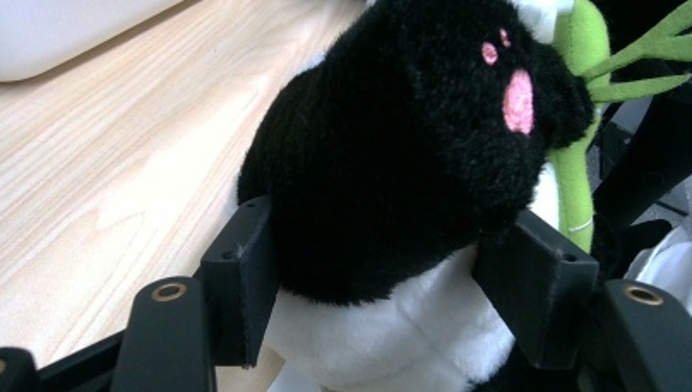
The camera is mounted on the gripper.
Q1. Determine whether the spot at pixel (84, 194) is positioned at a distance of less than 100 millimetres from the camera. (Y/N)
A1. N

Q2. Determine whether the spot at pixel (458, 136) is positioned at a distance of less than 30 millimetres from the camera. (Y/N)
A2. N

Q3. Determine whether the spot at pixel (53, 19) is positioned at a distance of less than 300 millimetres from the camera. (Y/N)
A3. Y

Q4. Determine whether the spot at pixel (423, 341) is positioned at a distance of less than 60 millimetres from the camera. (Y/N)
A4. N

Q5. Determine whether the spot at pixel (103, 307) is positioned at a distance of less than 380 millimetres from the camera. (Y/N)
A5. Y

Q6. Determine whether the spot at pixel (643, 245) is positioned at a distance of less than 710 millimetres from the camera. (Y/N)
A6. Y

